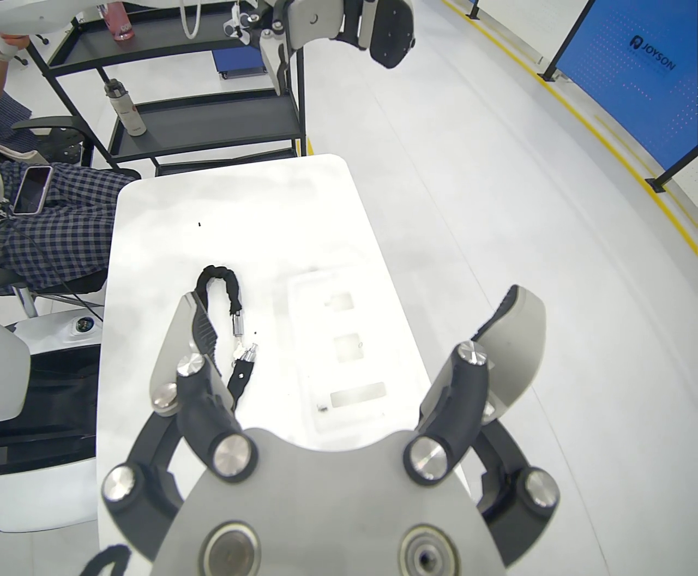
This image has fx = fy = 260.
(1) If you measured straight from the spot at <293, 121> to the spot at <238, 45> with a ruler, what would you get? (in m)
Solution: Approximately 0.34 m
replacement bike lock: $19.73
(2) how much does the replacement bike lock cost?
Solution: $19.73
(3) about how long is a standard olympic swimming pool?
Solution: 50 meters
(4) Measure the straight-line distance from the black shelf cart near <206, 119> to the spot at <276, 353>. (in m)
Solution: Approximately 1.12 m
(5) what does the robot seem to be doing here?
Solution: reaching for the black cord-like item
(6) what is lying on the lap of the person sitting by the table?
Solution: a phone is lying on the person's lap.
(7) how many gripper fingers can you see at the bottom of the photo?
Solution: there are two gripper fingers.
